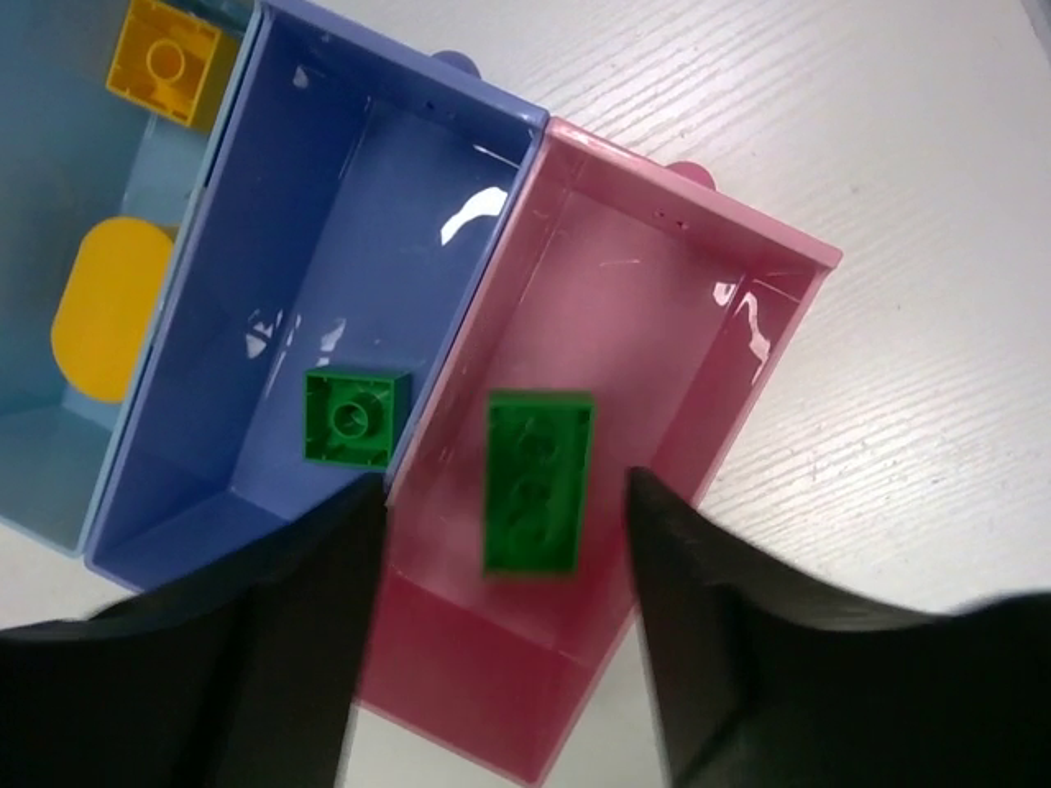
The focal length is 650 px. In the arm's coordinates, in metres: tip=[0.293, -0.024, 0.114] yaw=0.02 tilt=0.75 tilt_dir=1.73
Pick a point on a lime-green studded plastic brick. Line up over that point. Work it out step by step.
Lime-green studded plastic brick: at (537, 460)
Where the gripper would land: (536, 436)
Offset right in the image ≈ 0.000 m
Offset up in the image ≈ -0.008 m
Image right, in the arm's axes = (cos(yaw), sin(yaw)) = (cos(0.02), sin(0.02)) = (1.000, 0.020)
Image up, in the arm's axes = (-sin(yaw), cos(yaw)) = (-0.020, 1.000)
Move = offset right × image right + offset up × image up = 0.000 × (1.000, 0.020) + (-0.008) × (-0.020, 1.000) = (0.000, -0.008) m
Target = tip + move = (0.293, -0.024) + (0.000, -0.008) = (0.293, -0.032) m
Length of the move = √(0.000² + (-0.008)²) = 0.008 m
Already lined up (within 0.02 m)? 0.008 < 0.02, so yes
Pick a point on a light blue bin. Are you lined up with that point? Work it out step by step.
Light blue bin: at (86, 156)
Where the gripper would land: (536, 436)
Offset right in the image ≈ -0.149 m
Offset up in the image ≈ 0.092 m
Image right, in the arm's axes = (cos(yaw), sin(yaw)) = (cos(0.02), sin(0.02)) = (1.000, 0.020)
Image up, in the arm's axes = (-sin(yaw), cos(yaw)) = (-0.020, 1.000)
Move = offset right × image right + offset up × image up = -0.149 × (1.000, 0.020) + 0.092 × (-0.020, 1.000) = (-0.151, 0.089) m
Target = tip + move = (0.293, -0.024) + (-0.151, 0.089) = (0.142, 0.065) m
Length of the move = √((-0.151)² + 0.089²) = 0.175 m
Lined up (within 0.02 m)? 0.175 ≥ 0.02, so no
